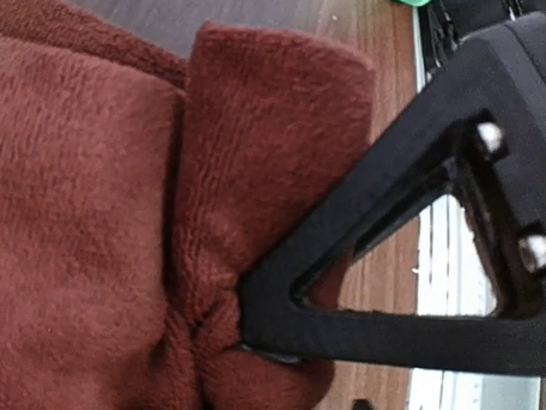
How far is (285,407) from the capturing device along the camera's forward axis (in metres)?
0.078

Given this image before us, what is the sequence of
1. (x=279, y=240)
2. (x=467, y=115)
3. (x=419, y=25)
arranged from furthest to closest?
(x=419, y=25) → (x=279, y=240) → (x=467, y=115)

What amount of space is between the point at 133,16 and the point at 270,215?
0.223ft

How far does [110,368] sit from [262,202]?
1.80 inches

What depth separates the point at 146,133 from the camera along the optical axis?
8.1cm

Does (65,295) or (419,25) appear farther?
(419,25)

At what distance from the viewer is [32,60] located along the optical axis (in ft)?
0.217

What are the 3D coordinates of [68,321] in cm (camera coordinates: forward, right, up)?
(6.5, -3.7, -2.1)

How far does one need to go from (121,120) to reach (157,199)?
0.018 meters

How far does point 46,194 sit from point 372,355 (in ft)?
0.216

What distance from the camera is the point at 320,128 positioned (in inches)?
2.96

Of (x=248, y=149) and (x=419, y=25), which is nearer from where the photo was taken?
(x=248, y=149)

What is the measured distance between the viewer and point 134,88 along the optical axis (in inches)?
3.15

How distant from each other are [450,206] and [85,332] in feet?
0.809

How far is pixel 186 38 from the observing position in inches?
4.40

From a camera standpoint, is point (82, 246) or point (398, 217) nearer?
point (82, 246)

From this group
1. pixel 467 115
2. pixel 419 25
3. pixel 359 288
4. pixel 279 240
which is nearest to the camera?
pixel 467 115

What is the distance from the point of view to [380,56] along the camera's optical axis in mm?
216

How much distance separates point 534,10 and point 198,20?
287 mm

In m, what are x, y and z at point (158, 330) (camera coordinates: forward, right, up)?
(0.080, -0.024, -0.026)

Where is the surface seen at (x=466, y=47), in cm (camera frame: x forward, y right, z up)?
(6.2, 3.4, 2.8)

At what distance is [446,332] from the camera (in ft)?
0.198

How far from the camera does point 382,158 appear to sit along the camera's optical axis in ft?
0.235
